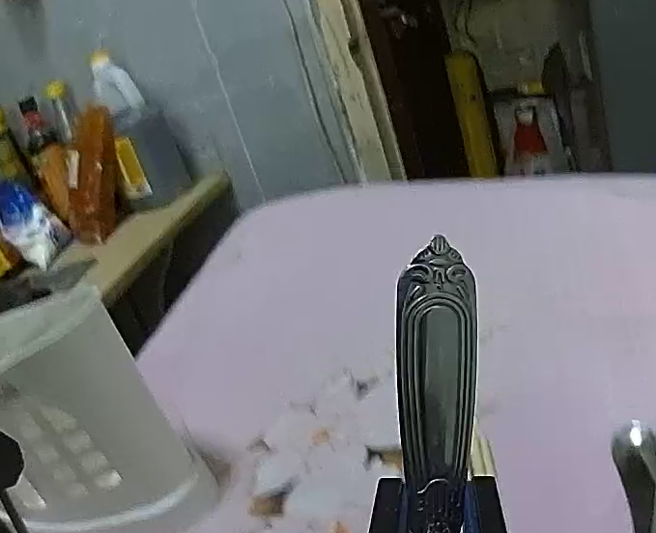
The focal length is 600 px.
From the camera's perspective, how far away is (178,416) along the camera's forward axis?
385 millimetres

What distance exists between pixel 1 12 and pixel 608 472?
1.104 m

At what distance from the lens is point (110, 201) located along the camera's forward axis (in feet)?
2.778

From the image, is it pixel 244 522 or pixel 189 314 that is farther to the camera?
pixel 189 314

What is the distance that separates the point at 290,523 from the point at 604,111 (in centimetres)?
103.3

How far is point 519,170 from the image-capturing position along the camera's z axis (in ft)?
5.651

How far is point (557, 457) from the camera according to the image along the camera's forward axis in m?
0.249

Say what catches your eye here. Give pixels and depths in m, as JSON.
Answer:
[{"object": "ornate-handled spoon", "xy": [436, 375], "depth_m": 0.113}, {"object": "holder", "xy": [67, 413], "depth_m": 0.259}]

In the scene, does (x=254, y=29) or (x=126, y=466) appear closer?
(x=126, y=466)

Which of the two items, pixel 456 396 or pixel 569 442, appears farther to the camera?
pixel 569 442

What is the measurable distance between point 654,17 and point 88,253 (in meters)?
1.029

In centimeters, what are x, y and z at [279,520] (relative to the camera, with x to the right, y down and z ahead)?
(-2.7, 12.4, 27.4)

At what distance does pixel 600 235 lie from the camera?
40.1cm

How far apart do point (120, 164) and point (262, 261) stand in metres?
0.427

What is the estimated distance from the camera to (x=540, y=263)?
0.395m

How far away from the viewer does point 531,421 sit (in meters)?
0.275

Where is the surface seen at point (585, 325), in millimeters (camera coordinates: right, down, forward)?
(149, 33, 320)

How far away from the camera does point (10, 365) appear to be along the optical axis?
0.807 feet
